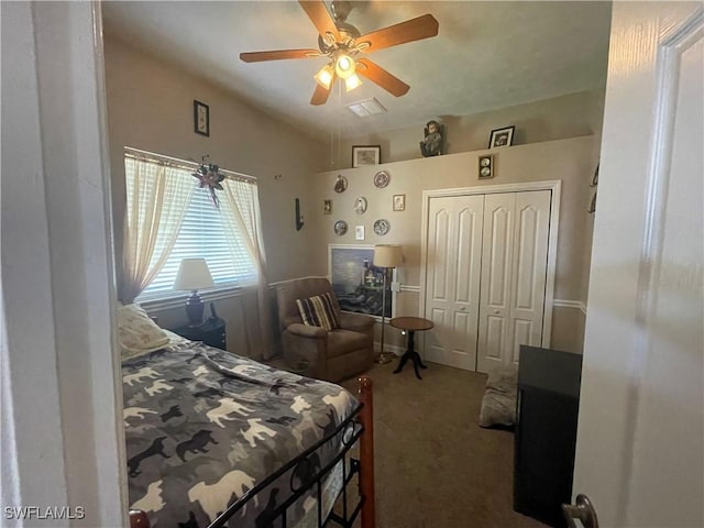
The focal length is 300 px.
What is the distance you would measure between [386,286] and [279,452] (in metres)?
2.89

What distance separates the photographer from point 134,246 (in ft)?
7.95

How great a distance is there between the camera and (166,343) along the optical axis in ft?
6.70

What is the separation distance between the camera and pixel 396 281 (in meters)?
3.79

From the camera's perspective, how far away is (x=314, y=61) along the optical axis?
2.44 meters

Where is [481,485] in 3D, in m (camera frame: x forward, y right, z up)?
(1.83, 0.79, -1.36)

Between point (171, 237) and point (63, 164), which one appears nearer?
point (63, 164)

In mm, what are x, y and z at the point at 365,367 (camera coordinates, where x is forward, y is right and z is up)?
(3346, 154, -1164)

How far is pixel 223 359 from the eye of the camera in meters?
1.91

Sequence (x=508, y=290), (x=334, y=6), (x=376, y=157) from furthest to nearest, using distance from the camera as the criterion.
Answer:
(x=376, y=157) > (x=508, y=290) > (x=334, y=6)

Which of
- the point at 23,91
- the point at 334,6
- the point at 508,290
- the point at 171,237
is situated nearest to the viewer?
the point at 23,91

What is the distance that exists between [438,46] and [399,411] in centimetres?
294

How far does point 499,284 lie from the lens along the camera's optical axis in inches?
126

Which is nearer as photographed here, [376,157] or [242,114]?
[242,114]

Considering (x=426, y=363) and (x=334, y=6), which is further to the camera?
(x=426, y=363)

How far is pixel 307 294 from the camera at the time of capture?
3.62 meters

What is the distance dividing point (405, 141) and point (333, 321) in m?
2.49

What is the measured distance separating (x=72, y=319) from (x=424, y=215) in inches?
138

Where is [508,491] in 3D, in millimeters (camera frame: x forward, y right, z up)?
(1785, 937, -1358)

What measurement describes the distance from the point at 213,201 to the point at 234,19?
5.11 ft

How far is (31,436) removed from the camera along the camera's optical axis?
275 millimetres

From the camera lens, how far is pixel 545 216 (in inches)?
116

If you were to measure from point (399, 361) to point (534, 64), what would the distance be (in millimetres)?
3175
